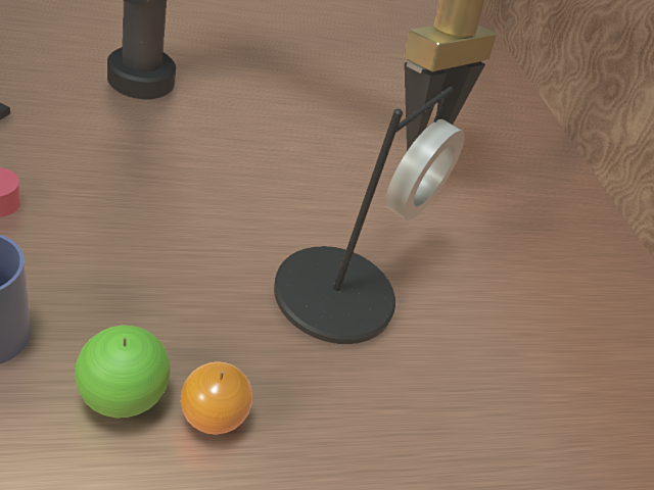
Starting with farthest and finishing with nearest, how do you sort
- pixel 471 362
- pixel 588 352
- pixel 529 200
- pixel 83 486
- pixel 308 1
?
pixel 308 1, pixel 529 200, pixel 588 352, pixel 471 362, pixel 83 486

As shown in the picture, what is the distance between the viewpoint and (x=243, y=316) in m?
0.73

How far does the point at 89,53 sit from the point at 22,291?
1.770 feet

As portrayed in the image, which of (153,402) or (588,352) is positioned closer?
(153,402)

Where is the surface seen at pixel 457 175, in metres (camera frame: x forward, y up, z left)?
(1.014, 0.103, -0.192)

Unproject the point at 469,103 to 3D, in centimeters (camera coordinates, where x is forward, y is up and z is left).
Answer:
(117.7, 24.2, -24.4)

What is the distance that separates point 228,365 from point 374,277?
243 millimetres

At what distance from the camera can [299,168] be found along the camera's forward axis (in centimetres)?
93.8

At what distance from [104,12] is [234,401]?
0.79 m

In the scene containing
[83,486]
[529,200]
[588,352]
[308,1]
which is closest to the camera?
[83,486]

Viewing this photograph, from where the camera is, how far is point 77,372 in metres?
0.59

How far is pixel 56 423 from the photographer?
600 mm

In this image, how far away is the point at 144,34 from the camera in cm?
92.0

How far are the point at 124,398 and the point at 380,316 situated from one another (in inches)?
11.68

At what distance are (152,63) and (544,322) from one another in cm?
62.4

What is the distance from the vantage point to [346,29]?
50.19 inches

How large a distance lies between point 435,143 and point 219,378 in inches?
12.27

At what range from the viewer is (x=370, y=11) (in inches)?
53.24

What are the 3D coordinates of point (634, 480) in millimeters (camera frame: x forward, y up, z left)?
(694, -238, -310)

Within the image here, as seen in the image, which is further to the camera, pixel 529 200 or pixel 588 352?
pixel 529 200

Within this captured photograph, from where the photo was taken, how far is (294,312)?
0.73 m

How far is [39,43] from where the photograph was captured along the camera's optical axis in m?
1.01

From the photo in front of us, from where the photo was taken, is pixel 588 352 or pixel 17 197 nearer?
pixel 17 197
